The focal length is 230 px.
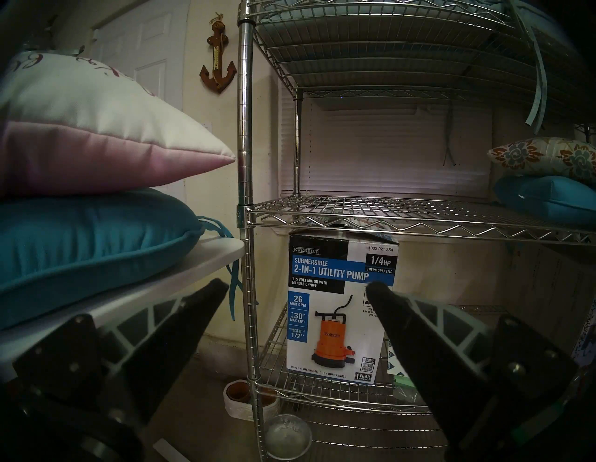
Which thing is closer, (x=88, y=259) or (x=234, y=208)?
(x=88, y=259)

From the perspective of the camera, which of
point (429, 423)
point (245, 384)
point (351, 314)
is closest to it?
point (351, 314)

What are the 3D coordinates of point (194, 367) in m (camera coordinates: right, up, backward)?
(-0.574, -0.777, -1.172)

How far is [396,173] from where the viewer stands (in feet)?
2.818

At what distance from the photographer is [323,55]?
0.494 metres

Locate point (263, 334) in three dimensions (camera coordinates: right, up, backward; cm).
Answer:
(-15.4, -50.2, -104.7)

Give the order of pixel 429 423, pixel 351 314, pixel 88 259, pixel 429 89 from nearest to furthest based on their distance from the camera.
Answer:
pixel 88 259, pixel 351 314, pixel 429 89, pixel 429 423

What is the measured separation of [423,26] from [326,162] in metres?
0.590

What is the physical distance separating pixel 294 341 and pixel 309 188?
0.625 metres

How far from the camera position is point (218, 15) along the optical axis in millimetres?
800

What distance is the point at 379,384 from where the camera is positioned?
0.473m

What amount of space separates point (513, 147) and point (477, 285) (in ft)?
1.879

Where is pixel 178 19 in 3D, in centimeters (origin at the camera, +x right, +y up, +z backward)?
(-56.1, 99.7, -86.0)

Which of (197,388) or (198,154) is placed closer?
(198,154)

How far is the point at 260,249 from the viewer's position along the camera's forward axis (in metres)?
0.962

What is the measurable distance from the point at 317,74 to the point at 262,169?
0.404m

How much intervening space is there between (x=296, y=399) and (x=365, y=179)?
0.768 metres

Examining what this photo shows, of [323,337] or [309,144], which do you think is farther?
[309,144]

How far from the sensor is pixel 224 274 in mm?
1027

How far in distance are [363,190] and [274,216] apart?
2.015ft

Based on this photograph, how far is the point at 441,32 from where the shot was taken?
34.6 cm

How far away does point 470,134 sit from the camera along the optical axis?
76.1 centimetres

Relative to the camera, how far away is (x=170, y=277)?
9.13 inches
